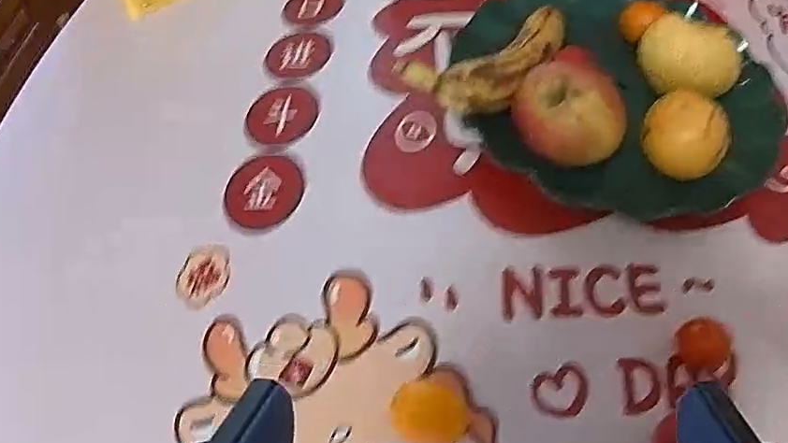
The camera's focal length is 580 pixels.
Counting sideways only, which of the small smooth red tomato located at (702,339) or the reddish apple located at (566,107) sits farther from the left side of the frame?
Answer: the small smooth red tomato
A horizontal line sweeps up the photo from the bottom edge. Which of the small orange located at (639,15) or the reddish apple does it touch first?
Answer: the reddish apple
Which of the two gets the larger horizontal pixel coordinate, the small smooth red tomato located at (702,339) or the reddish apple?
Answer: the small smooth red tomato
